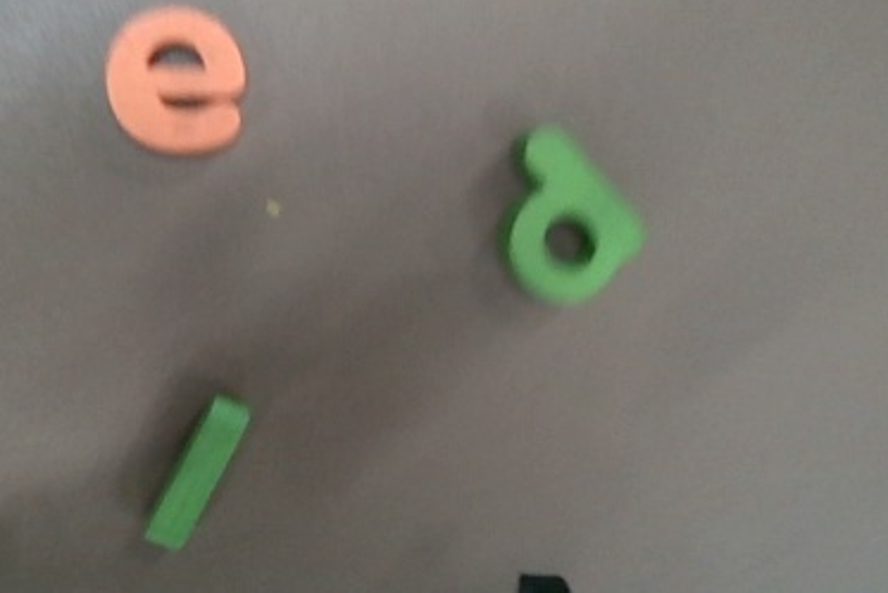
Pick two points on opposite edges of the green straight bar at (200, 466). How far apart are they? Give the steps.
Actual size ≈ 3.4 cm
Endpoints: (159, 545), (236, 400)
Size in the image = √((236 − 159)² + (545 − 400)²) = 164 px
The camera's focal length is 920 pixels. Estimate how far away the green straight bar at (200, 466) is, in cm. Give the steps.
Distance from the camera = focal length × actual size / size in the image = 920 × 3.4 / 164 = 19.1 cm
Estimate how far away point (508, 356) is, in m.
0.19
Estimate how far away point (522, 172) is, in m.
0.19
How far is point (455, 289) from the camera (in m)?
0.19
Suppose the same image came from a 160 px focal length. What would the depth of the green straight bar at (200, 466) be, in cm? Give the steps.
Distance from the camera = focal length × actual size / size in the image = 160 × 3.4 / 164 = 3.3 cm
